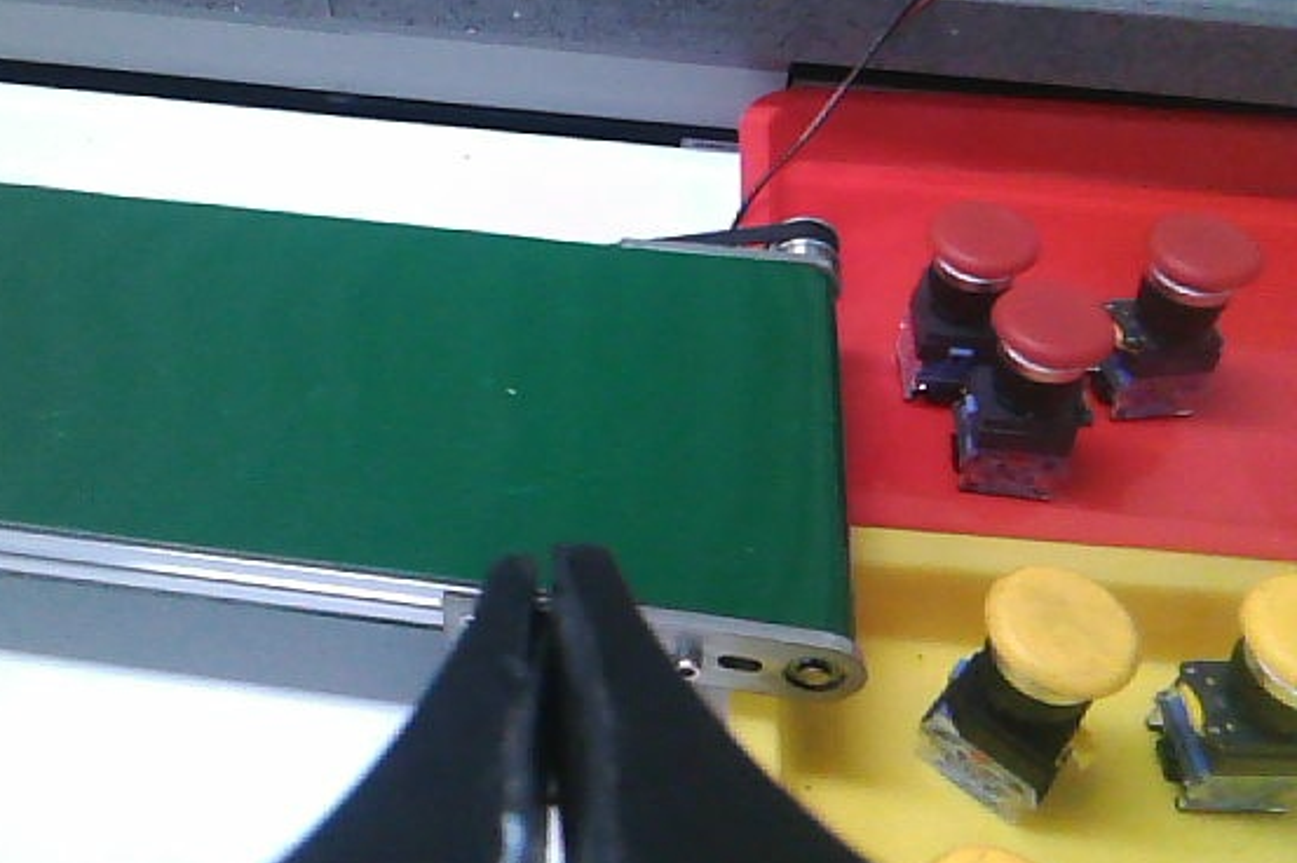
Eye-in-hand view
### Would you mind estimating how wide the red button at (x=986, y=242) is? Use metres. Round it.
Close to 0.04 metres.

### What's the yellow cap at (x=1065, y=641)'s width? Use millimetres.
36 millimetres wide.

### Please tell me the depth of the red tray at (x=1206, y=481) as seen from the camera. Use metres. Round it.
Close to 0.43 metres.

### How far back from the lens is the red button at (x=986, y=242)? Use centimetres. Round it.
41 centimetres, roughly.

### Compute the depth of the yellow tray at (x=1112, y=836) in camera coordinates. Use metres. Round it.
Depth: 0.33 metres.

